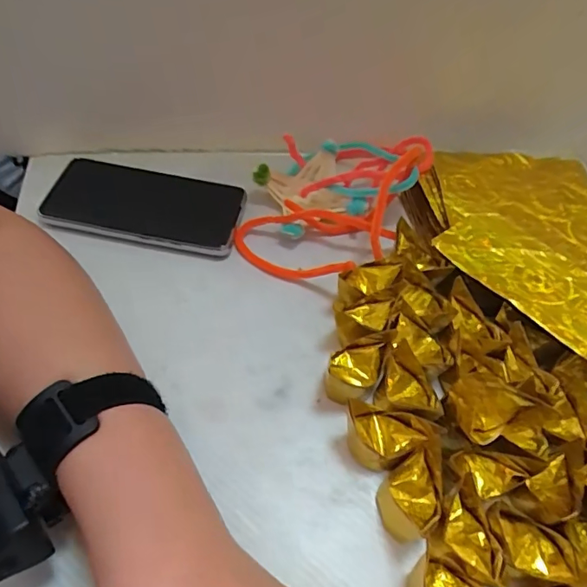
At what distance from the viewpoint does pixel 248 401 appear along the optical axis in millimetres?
342

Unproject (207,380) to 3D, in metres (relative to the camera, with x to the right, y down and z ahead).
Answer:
(-0.061, 0.062, 0.351)

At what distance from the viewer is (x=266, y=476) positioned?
1.026 ft

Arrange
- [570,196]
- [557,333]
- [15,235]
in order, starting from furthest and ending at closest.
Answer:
[570,196]
[557,333]
[15,235]

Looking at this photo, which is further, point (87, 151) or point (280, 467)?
point (87, 151)

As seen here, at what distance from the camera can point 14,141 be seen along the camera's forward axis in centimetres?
44.3

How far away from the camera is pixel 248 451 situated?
12.63 inches

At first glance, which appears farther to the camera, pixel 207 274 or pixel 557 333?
pixel 207 274

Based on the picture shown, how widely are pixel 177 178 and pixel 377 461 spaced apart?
0.29 metres

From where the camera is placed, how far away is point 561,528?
0.912 ft

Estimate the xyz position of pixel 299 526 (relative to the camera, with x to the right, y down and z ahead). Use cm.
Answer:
(0.3, 14.1, 29.8)

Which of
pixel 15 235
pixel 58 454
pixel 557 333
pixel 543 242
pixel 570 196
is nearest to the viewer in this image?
pixel 58 454

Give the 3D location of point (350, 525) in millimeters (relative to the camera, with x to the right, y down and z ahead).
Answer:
(35, 142, 302)

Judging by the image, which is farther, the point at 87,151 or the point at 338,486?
the point at 87,151

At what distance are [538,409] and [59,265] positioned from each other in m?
0.30

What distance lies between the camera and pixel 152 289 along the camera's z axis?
391 millimetres

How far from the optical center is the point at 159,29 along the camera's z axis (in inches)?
9.47

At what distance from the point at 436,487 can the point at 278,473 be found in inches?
3.87

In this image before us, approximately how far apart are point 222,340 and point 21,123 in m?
0.26

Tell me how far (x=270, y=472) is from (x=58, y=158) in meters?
0.34

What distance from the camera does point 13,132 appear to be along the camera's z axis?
43.6cm

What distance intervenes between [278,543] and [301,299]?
17.5 cm

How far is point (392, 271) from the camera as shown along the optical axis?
38.7 centimetres
